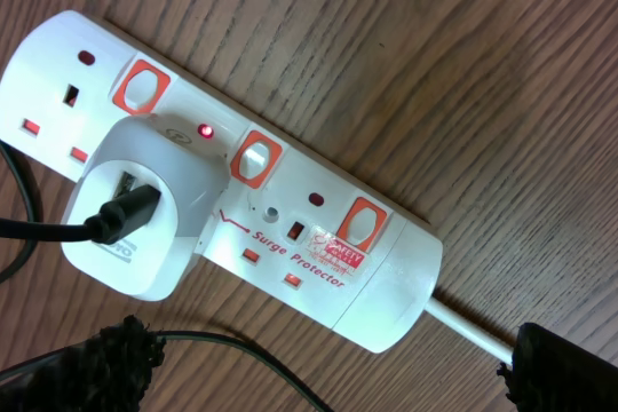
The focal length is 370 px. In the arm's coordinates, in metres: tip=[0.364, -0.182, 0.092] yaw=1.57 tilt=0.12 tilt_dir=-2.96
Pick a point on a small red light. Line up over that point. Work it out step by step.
Small red light: pixel (207, 132)
Where the gripper would land: (340, 234)
Error right in the image ~ -0.056 m
Error up in the image ~ 0.044 m
Image right, in the arm's axes = (cos(yaw), sin(yaw)) = (cos(1.57), sin(1.57)) = (0.001, 1.000)
Image up, in the arm's axes = (-sin(yaw), cos(yaw)) = (-1.000, 0.001)
Move = error right * image right + error up * image up = -0.056 * (0.001, 1.000) + 0.044 * (-1.000, 0.001) = (-0.044, -0.056) m
Goal = tip + move = (0.364, -0.182) + (-0.044, -0.056) = (0.320, -0.238) m
Length of the move = sqrt((-0.044)**2 + (-0.056)**2) = 0.071 m
Lined up already (within 0.02 m)? 0.071 >= 0.02, so no
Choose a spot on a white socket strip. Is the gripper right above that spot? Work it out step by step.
White socket strip: pixel (350, 245)
Where the gripper would land: (340, 234)
Error right in the image ~ 0.004 m
Error up in the image ~ -0.005 m
Image right, in the arm's axes = (cos(yaw), sin(yaw)) = (cos(1.57), sin(1.57)) = (0.001, 1.000)
Image up, in the arm's axes = (-sin(yaw), cos(yaw)) = (-1.000, 0.001)
Move = error right * image right + error up * image up = 0.004 * (0.001, 1.000) + (-0.005) * (-1.000, 0.001) = (0.005, 0.004) m
Goal = tip + move = (0.364, -0.182) + (0.005, 0.004) = (0.369, -0.178) m
Length of the move = sqrt(0.005**2 + 0.004**2) = 0.006 m
Lined up (within 0.02 m)? 0.006 < 0.02, so yes
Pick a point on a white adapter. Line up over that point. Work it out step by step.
White adapter: pixel (153, 252)
Where the gripper would land: (340, 234)
Error right in the image ~ -0.067 m
Error up in the image ~ 0.005 m, ignoring height (the point only appears below the landing spot because of the viewpoint)
Image right, in the arm's axes = (cos(yaw), sin(yaw)) = (cos(1.57), sin(1.57)) = (0.001, 1.000)
Image up, in the arm's axes = (-sin(yaw), cos(yaw)) = (-1.000, 0.001)
Move = error right * image right + error up * image up = -0.067 * (0.001, 1.000) + 0.005 * (-1.000, 0.001) = (-0.005, -0.067) m
Goal = tip + move = (0.364, -0.182) + (-0.005, -0.067) = (0.359, -0.249) m
Length of the move = sqrt((-0.005)**2 + (-0.067)**2) = 0.067 m
Lined up already (within 0.02 m)? 0.067 >= 0.02, so no
